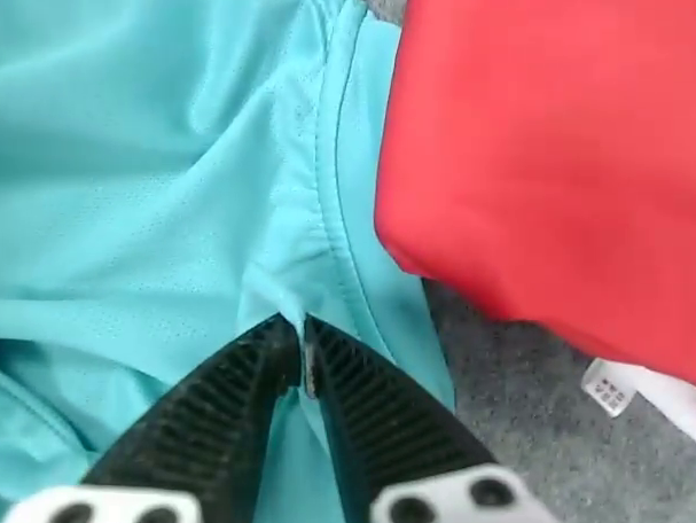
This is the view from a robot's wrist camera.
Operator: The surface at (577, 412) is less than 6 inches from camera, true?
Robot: No.
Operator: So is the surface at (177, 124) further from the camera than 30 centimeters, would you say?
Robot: No.
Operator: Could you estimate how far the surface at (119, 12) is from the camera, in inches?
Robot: 5.8
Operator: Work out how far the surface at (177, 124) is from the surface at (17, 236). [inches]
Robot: 2.2
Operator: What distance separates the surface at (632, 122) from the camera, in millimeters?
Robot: 133
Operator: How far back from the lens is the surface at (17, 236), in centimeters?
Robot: 14.8
